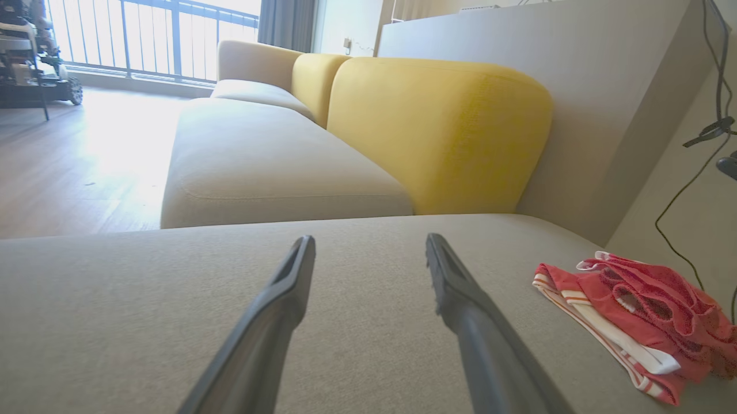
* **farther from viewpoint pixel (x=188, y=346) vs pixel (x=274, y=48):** pixel (x=274, y=48)
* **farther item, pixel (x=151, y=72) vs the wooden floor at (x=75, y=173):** pixel (x=151, y=72)
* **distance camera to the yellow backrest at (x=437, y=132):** 28 in
